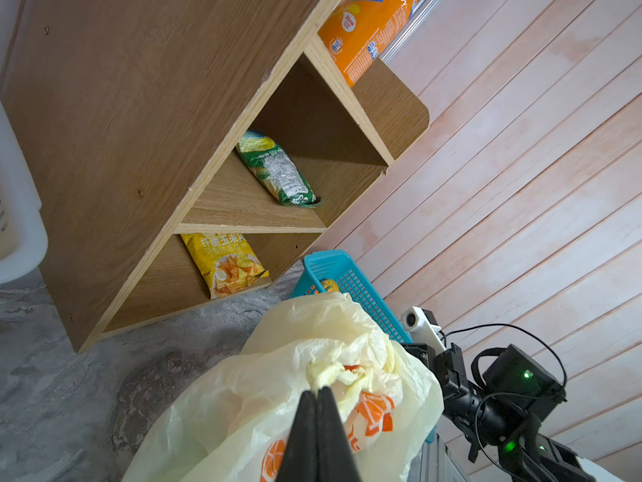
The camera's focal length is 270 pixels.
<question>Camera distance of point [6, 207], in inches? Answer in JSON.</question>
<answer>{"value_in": 7.5}</answer>
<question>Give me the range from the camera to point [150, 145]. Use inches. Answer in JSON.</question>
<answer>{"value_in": 7.6}</answer>
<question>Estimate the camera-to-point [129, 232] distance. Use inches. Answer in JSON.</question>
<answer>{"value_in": 8.2}</answer>
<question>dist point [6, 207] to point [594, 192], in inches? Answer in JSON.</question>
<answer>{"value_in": 34.6}</answer>
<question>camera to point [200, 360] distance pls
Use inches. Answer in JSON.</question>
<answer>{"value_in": 13.2}</answer>
